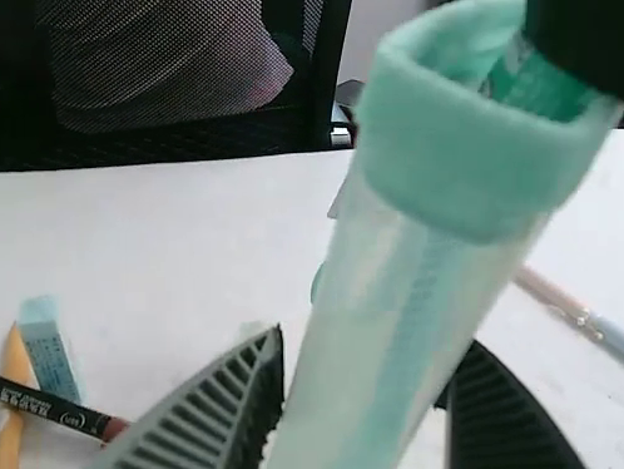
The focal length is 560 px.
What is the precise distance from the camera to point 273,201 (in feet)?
1.444

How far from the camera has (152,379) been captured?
11.88 inches

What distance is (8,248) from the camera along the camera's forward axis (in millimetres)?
397

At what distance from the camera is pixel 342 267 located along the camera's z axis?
101 millimetres

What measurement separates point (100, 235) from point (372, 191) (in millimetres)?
358

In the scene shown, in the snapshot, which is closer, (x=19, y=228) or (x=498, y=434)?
(x=498, y=434)

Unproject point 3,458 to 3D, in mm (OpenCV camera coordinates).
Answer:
(-140, 101, 260)

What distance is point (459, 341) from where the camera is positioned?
103 millimetres

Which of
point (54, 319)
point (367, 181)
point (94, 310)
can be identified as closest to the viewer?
point (367, 181)

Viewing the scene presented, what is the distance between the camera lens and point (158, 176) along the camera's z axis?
47.5 cm

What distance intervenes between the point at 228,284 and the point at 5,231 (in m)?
0.179

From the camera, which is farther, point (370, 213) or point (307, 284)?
point (307, 284)

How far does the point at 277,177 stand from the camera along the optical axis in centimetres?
47.0

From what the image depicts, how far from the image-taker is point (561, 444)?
0.310ft

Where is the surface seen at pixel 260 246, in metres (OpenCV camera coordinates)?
(-0.036, 0.008, 0.394)

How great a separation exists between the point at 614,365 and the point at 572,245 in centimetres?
11.1

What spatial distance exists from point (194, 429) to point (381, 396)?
0.115ft
